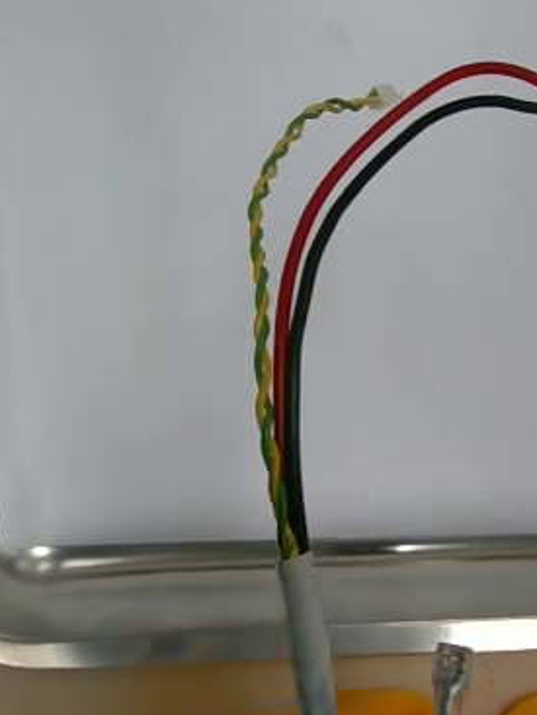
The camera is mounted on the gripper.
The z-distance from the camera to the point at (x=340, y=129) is 223 mm.
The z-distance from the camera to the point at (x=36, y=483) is 256 mm.
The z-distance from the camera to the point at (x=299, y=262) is 232 mm.
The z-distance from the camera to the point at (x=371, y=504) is 251 mm.
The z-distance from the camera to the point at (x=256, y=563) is 253 mm.
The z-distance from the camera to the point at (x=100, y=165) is 229 mm.
